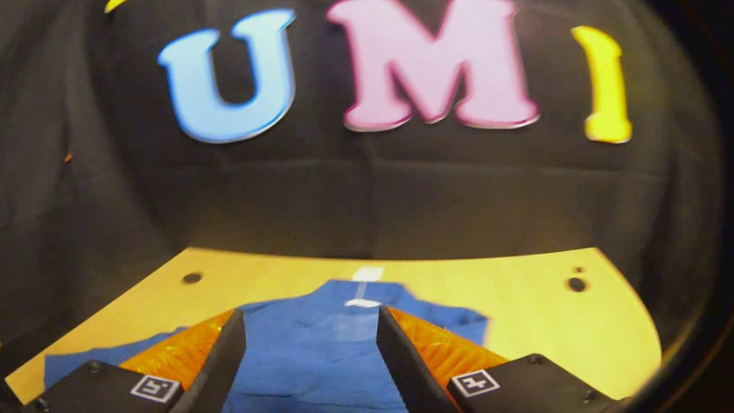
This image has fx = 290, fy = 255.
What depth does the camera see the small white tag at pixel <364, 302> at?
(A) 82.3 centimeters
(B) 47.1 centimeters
(B) 47.1 centimeters
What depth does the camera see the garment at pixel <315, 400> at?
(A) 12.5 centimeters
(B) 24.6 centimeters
(B) 24.6 centimeters
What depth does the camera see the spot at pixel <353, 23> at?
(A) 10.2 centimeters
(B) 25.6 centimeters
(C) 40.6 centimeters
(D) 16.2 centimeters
(C) 40.6 centimeters
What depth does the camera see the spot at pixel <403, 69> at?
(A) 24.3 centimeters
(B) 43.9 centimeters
(B) 43.9 centimeters
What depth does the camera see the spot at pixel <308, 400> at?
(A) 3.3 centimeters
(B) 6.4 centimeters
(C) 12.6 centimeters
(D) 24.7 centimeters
(D) 24.7 centimeters
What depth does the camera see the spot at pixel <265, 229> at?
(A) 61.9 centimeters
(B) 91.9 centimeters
(A) 61.9 centimeters
